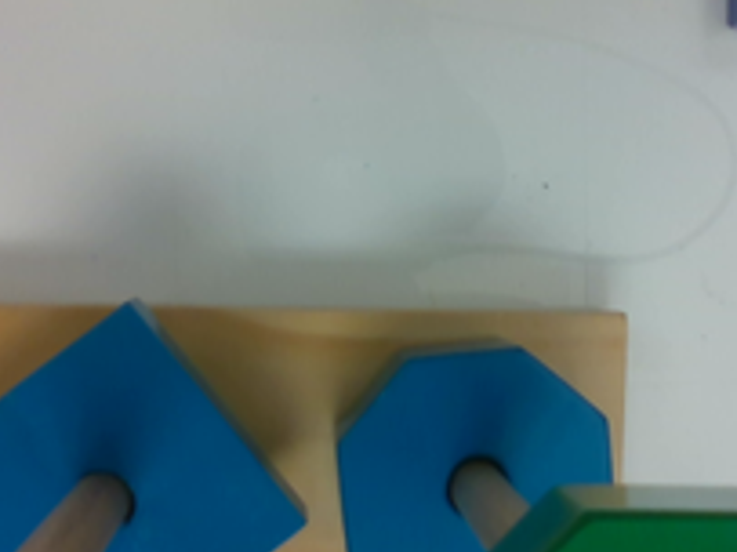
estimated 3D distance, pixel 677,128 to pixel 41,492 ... 0.202 m
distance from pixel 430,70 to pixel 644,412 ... 0.119 m
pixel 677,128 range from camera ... 0.328 m
